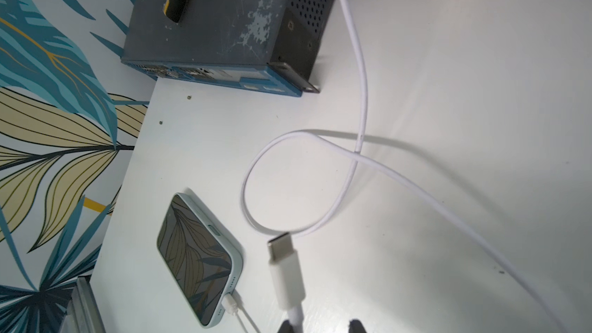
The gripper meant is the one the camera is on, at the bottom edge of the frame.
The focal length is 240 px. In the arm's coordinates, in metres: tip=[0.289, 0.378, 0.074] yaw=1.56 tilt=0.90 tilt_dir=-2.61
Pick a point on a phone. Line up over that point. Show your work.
Phone: at (203, 259)
Going straight down, the gripper lands at: (376, 310)
Gap right in the picture ≈ -0.175 m
Gap up in the picture ≈ 0.029 m
Picture right, in the arm's axes = (cos(yaw), sin(yaw)) = (cos(1.56), sin(1.56)) = (0.011, 1.000)
Picture up, in the arm's axes = (-sin(yaw), cos(yaw)) = (-1.000, 0.011)
Move = gap right × picture right + gap up × picture up = -0.175 × (0.011, 1.000) + 0.029 × (-1.000, 0.011) = (-0.031, -0.175) m
Target = tip + move = (0.289, 0.378) + (-0.031, -0.175) = (0.258, 0.203) m
Length of the move = √((-0.031)² + (-0.175)²) = 0.178 m
Already lined up (within 0.02 m)? 0.178 ≥ 0.02, so no
